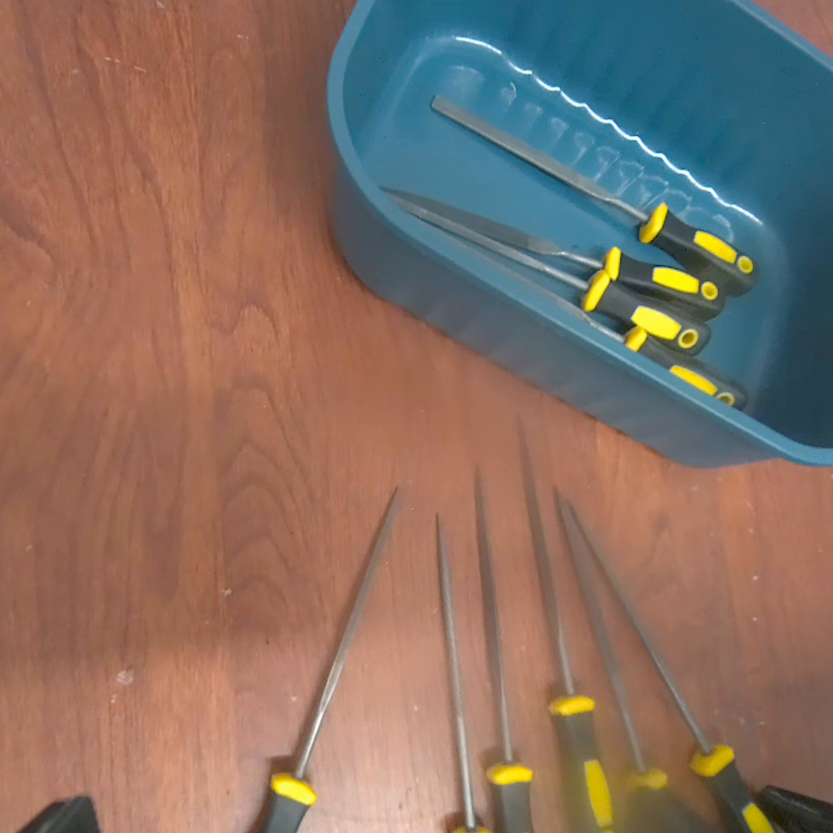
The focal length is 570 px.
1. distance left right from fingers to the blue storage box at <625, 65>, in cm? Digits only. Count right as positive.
+12.1
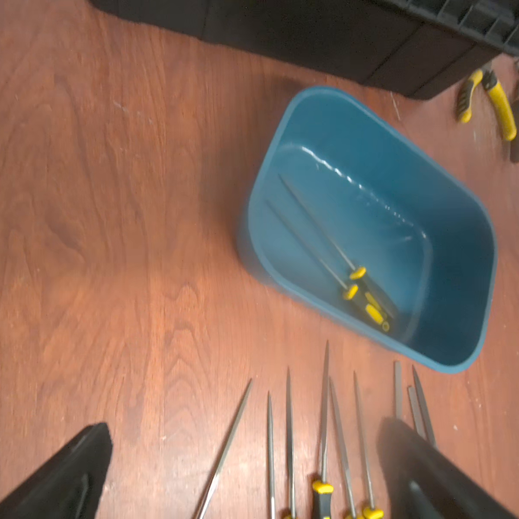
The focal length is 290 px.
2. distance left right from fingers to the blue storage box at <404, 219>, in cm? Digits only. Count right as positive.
+17.5
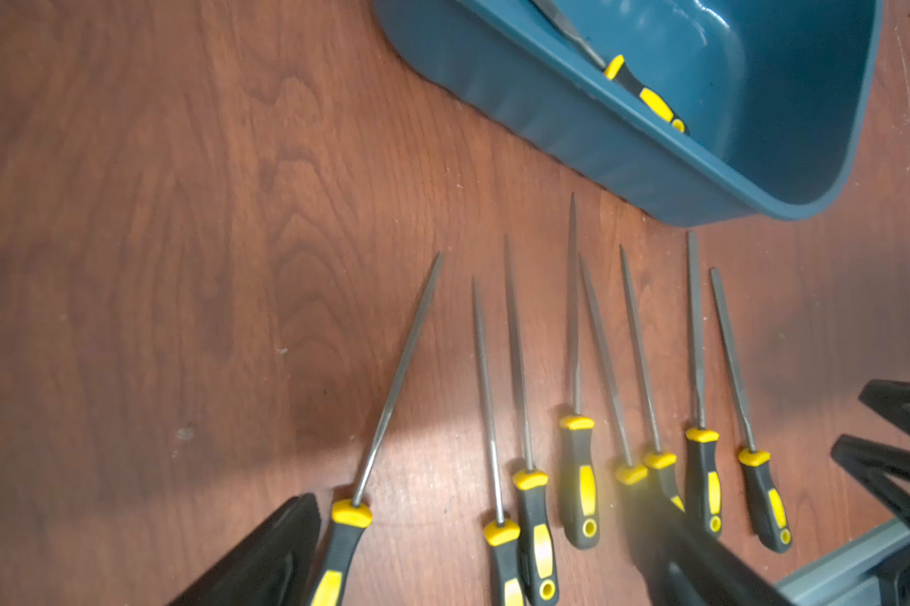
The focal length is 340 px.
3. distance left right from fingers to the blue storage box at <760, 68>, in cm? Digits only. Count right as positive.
+17.9
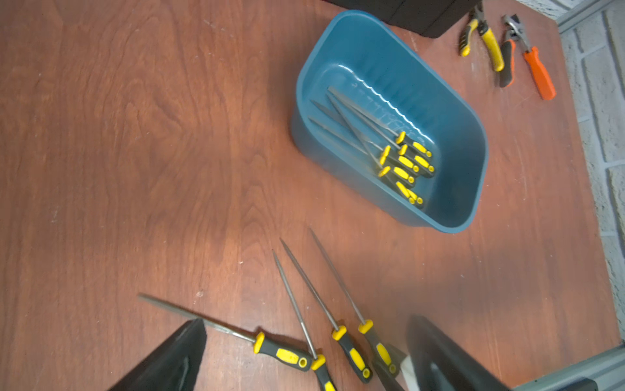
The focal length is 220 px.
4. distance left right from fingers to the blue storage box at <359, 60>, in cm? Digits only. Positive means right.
+6.7
